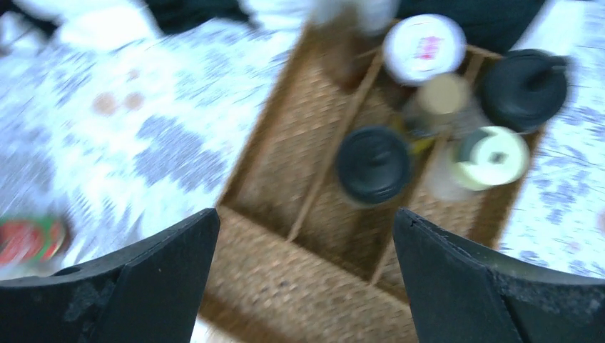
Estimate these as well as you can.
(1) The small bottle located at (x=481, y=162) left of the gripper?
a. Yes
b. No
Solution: b
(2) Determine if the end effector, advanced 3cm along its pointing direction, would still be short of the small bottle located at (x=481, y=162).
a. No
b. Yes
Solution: b
